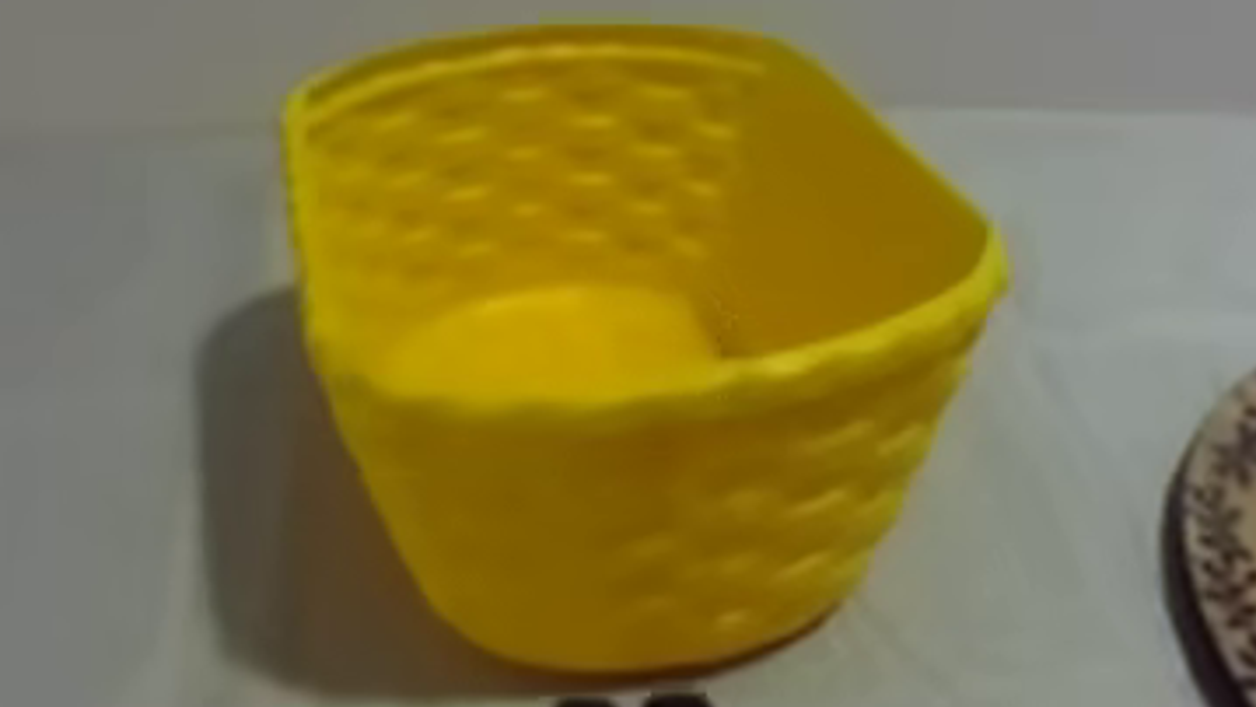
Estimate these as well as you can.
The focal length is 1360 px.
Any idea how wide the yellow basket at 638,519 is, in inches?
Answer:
About 6.8 in, judging by the image.
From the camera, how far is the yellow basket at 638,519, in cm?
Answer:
About 33.8 cm from the camera.
